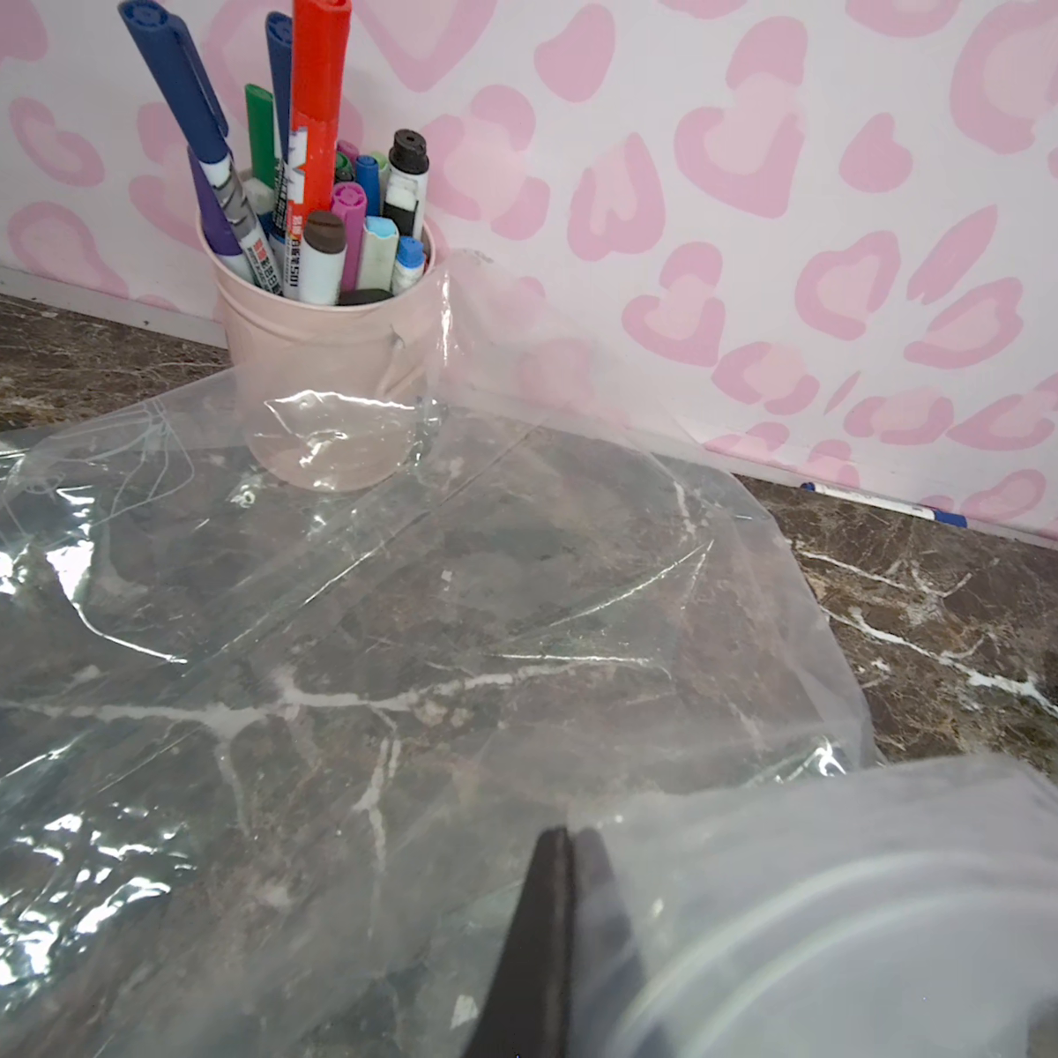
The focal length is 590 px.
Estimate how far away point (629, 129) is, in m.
0.293
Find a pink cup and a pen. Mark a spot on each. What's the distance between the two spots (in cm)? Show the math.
Pink cup: at (330, 368), depth ≈ 25.0 cm
Pen: at (189, 93), depth ≈ 18.0 cm
Gap in the image plane ≈ 6.3 cm
Depth gap = 25.0 - 18.0 = 7.0 cm
Distance = sqrt(gap in the image plane^2 + depth gap^2) = sqrt(6.3^2 + 7.0^2) = 9.4 cm
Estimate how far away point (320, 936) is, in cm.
22.3
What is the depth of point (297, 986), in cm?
21.5
